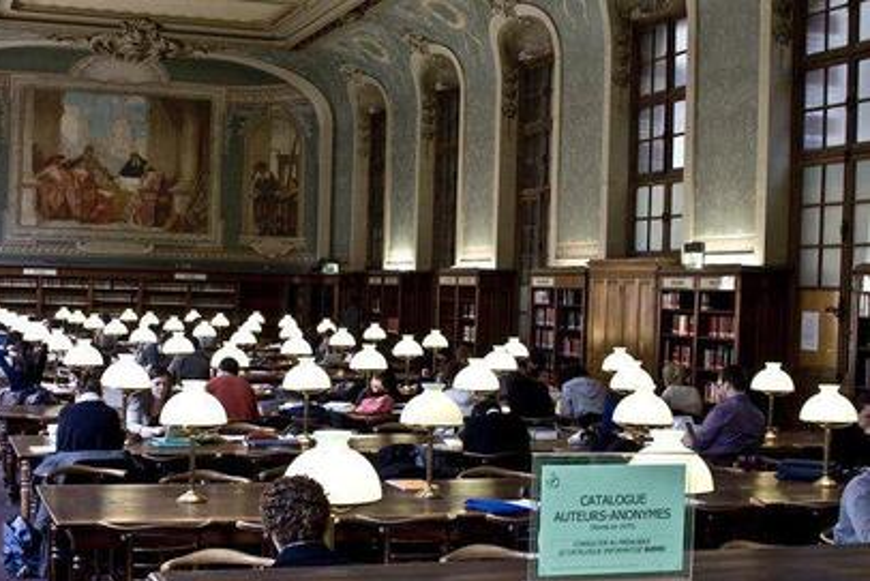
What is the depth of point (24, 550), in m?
8.734
